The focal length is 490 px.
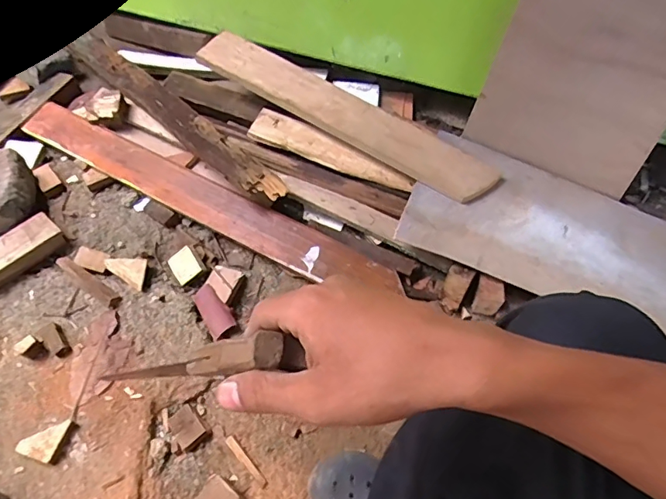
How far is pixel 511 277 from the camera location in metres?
0.805

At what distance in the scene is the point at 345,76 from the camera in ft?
3.517

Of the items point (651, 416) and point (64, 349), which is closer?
point (651, 416)

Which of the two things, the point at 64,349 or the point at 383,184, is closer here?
the point at 64,349

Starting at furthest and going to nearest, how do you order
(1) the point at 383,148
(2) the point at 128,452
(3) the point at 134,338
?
(1) the point at 383,148 → (3) the point at 134,338 → (2) the point at 128,452

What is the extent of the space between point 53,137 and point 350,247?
0.636 meters

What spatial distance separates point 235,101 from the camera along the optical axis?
1014mm

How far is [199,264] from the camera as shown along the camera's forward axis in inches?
34.47

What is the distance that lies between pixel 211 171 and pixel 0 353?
18.22 inches

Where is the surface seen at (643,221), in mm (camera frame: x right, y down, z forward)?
(577, -51, 914)

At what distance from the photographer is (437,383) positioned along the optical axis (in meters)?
0.228

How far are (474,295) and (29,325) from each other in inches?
29.56

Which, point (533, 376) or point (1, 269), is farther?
point (1, 269)

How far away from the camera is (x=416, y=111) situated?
106.8cm

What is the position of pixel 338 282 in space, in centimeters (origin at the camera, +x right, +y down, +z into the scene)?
(0.3, 1.8, 26.6)

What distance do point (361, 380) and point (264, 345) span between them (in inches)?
2.31

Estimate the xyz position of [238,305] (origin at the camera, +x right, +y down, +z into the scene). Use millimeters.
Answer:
(-168, 99, 872)

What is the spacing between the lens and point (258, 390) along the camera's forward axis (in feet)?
0.833

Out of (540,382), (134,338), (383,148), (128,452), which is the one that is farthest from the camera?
(383,148)

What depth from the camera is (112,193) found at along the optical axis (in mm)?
968

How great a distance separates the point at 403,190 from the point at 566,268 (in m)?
0.307

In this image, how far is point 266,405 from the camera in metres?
0.249

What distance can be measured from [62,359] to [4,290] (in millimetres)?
180
